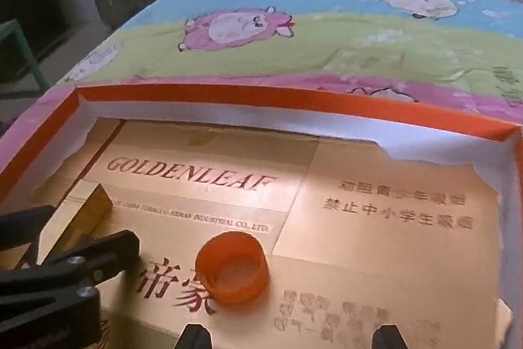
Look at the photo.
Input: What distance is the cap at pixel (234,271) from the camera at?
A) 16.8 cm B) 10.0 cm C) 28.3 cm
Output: A)
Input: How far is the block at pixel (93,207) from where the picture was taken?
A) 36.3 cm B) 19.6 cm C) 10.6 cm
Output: B)
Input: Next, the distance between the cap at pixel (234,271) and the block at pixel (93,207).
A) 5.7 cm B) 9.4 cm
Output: B)
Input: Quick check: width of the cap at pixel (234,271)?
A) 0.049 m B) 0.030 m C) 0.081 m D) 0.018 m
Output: B)
